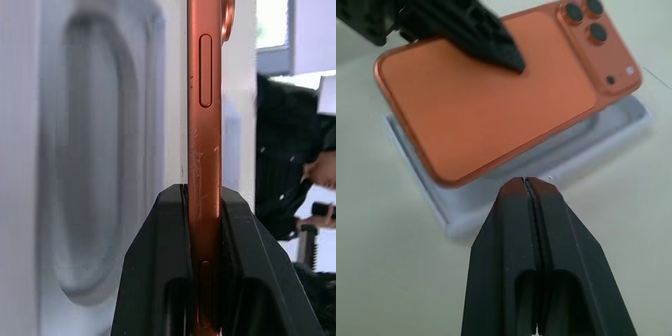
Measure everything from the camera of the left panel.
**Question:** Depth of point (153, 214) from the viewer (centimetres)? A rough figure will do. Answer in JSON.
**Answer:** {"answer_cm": 8}

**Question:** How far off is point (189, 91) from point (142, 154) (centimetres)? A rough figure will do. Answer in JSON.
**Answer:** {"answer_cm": 8}

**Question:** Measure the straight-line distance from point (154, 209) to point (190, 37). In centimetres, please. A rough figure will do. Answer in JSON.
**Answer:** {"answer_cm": 5}

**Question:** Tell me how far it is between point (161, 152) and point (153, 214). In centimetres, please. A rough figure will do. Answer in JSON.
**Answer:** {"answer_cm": 9}

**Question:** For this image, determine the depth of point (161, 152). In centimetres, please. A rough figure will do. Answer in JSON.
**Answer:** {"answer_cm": 16}

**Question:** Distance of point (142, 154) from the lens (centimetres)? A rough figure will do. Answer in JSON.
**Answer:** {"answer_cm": 15}

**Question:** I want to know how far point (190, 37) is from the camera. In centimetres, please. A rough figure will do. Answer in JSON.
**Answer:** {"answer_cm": 7}

